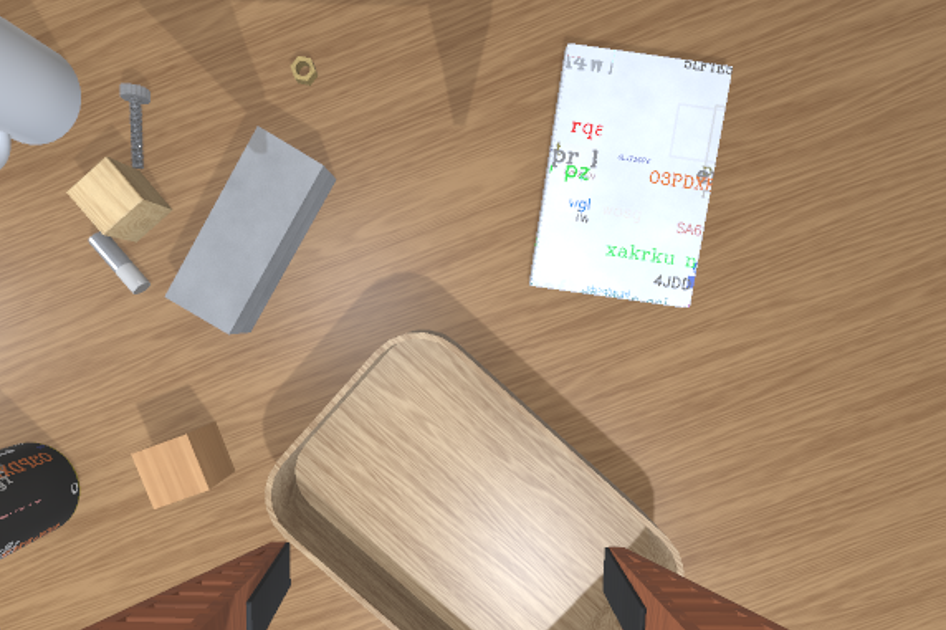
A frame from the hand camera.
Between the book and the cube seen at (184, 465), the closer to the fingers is the cube.
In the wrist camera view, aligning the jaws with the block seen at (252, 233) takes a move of 13.6 centimeters to the left and 12.4 centimeters up.
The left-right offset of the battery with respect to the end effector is 24.5 centimeters to the left.
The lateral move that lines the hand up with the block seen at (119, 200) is 22.7 centimeters to the left.
